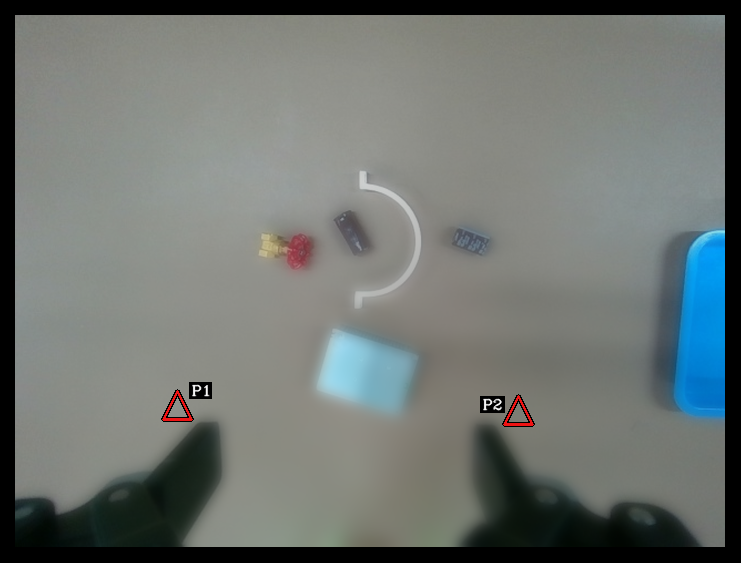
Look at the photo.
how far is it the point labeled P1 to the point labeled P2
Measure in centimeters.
Roughly 54.5 centimeters
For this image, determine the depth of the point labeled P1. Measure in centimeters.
Roughly 70.3 centimeters
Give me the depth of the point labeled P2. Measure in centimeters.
Roughly 65.5 centimeters
